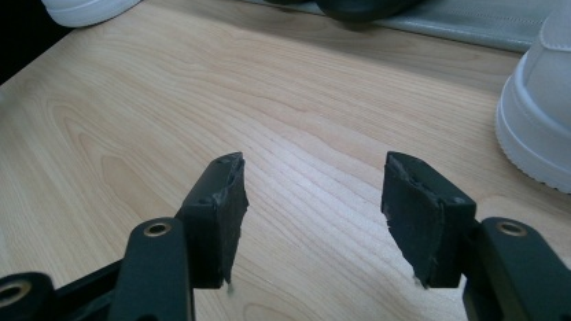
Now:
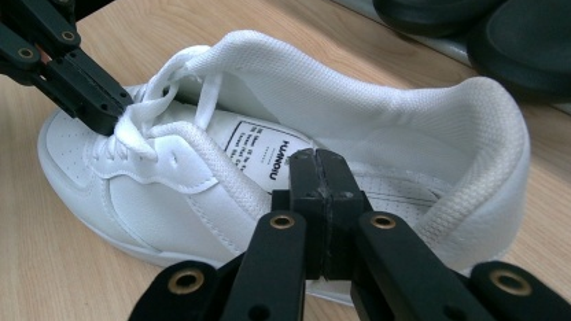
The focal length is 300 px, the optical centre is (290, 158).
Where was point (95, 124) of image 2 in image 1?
moved
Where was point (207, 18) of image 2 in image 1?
[138, 35]
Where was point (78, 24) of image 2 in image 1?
[27, 67]
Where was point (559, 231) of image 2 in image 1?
[388, 96]
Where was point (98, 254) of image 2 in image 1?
[73, 216]
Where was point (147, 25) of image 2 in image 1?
[88, 53]
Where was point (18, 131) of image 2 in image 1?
out of view
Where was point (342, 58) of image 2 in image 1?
[243, 35]
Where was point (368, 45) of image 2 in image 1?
[261, 22]
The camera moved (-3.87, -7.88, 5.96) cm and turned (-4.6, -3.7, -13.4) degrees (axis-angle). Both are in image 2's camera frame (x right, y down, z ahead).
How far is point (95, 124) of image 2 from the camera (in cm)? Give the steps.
In image 1: it moved, so can't triangulate
Estimated depth: about 14.5 cm
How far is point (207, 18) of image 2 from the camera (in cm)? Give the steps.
In image 1: (138, 35)
Lens distortion: small
Corrected for the turn = (138, 35) rotated by (4.6, 3.7, 13.4) degrees = (191, -21)
Disparity in y = -21 - 18 = -39 px
Pixels from centre = -21 - 158 = -179 px
Depth = (focal length * move down - pixels from centre * move ahead) / disparity = (300 * (-7.88) - (-179) * 5.96) / (-39) = (-2364 - (-1066.84)) / (-39) = -1297.16 / (-39) = 33.3 cm
